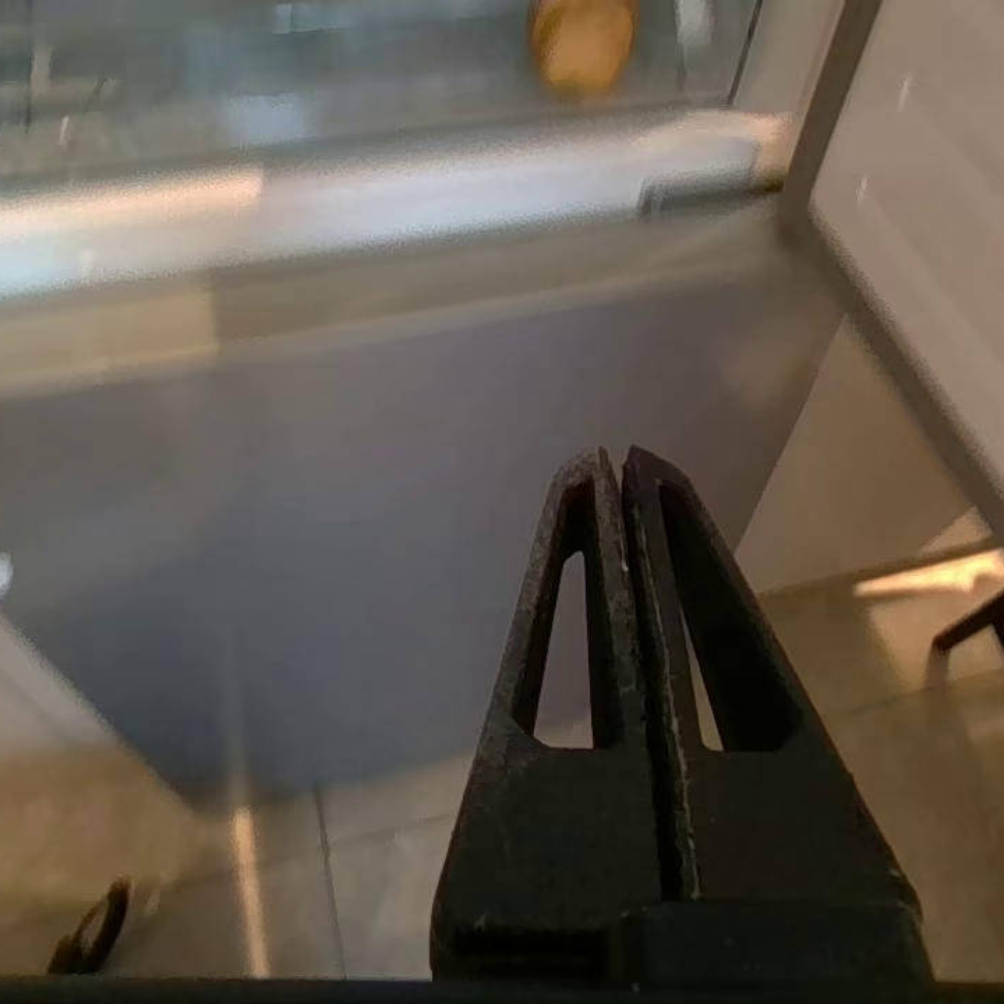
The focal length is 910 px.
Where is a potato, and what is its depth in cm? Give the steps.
Pixel: (582, 42)
Edge pixels: (531, 50), (630, 50)
Size in the image = 630 − 531 = 99 px
True size ≈ 5.9 cm
Depth = focal length × true size / size in the image = 910 × 5.9 / 99 = 54.2 cm
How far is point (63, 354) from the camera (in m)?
0.49
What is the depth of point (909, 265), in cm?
45.5
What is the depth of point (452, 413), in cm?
59.9
